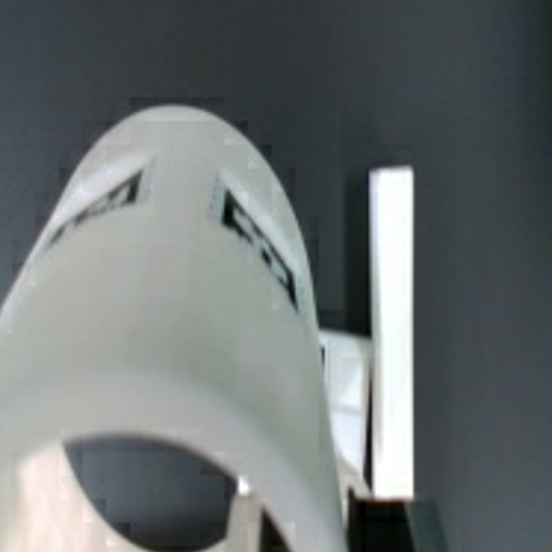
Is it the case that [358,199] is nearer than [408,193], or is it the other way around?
[408,193]

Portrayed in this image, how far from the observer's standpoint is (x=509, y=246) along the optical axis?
319 millimetres

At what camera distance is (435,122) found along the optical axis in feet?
1.030

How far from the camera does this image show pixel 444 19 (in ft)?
1.017

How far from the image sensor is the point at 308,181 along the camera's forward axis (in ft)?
1.037

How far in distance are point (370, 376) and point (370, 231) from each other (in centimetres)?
5.6

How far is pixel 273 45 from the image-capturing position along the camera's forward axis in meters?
0.310

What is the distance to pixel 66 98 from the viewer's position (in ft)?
1.025

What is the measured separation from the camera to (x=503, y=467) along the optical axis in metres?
0.330

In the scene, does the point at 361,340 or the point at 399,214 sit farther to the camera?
the point at 361,340

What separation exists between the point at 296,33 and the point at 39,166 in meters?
0.176

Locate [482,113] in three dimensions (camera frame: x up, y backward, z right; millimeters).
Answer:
(63, -314, 141)

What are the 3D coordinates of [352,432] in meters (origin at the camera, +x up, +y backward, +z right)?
(-0.053, -0.278, 0.046)

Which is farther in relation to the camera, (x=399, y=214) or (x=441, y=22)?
(x=441, y=22)

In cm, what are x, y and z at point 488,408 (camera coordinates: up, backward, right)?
(-5.3, -32.7, 15.2)

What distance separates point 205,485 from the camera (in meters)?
0.329

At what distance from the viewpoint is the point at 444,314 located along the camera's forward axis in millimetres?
322

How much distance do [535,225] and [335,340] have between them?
0.149 meters

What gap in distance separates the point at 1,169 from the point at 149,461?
5.69 inches

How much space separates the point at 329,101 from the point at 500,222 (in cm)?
12.9

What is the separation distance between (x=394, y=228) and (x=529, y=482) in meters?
0.156
